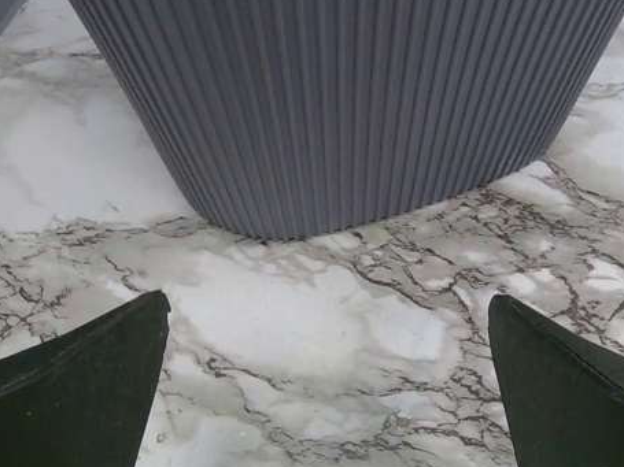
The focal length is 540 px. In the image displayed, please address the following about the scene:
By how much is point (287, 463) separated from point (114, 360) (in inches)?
3.56

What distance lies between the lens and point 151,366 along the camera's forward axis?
140 mm

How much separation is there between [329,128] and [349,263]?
0.229 ft

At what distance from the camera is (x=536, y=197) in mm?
237

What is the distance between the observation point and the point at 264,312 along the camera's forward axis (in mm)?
216

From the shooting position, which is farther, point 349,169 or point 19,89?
point 19,89

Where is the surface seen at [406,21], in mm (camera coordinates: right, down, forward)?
(25, -57, 143)

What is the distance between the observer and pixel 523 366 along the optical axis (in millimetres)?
117

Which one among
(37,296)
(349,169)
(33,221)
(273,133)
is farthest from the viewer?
(33,221)

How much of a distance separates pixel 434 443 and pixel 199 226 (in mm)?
133

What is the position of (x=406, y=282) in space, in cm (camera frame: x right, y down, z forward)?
(3.9, 2.0, 21.9)

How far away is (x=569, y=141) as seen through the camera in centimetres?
25.4

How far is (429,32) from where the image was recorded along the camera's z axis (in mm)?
149

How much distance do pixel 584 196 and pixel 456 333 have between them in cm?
9.3

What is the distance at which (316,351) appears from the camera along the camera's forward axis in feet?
0.676

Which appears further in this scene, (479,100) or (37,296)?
(37,296)

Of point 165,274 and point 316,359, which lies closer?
point 316,359

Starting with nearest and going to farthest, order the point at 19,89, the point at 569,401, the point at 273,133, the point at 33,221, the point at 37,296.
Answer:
the point at 569,401, the point at 273,133, the point at 37,296, the point at 33,221, the point at 19,89

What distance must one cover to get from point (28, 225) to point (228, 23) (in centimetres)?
16.1

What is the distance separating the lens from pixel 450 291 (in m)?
0.215

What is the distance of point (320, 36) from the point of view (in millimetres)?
142

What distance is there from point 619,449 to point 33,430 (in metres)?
0.091

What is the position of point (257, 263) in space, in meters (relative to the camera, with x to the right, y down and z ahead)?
(-0.023, 0.013, 0.229)
